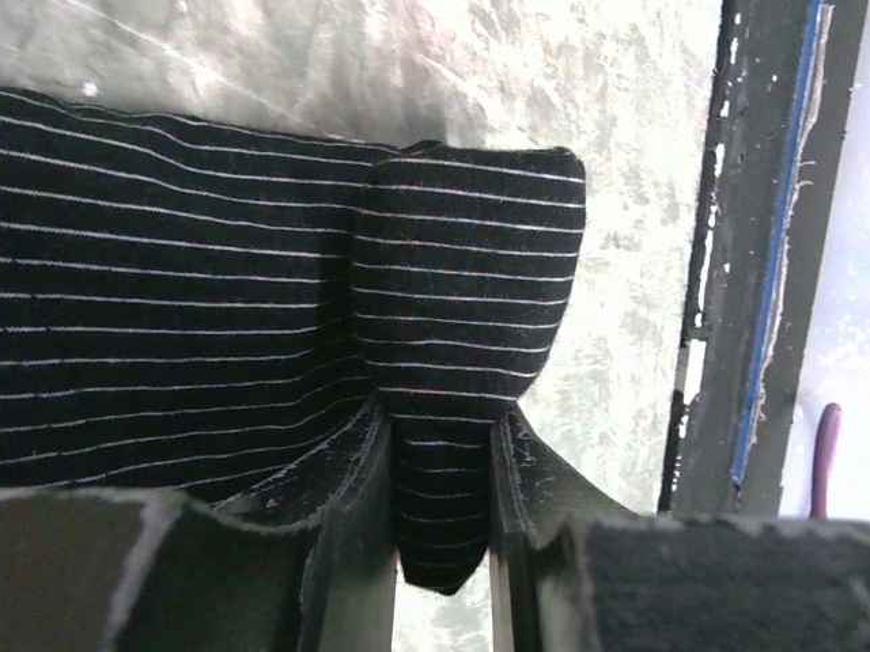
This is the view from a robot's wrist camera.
Say whether the striped garment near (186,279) is left of the gripper. True or false?

True

Depth reading at the striped garment, in cm?

11.0 cm

